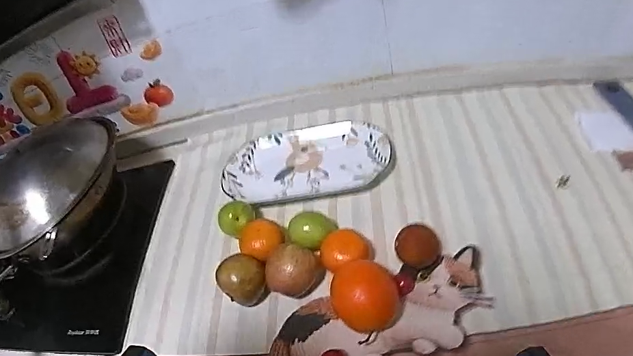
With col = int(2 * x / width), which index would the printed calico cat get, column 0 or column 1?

column 1

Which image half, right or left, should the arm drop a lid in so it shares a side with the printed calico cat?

right

